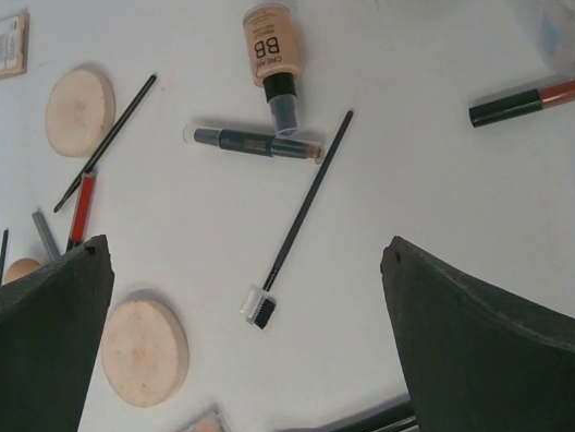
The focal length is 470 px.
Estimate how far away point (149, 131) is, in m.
0.43
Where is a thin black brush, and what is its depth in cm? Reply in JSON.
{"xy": [259, 304], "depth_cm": 35.8}
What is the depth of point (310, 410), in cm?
33.3
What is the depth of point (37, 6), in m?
0.53
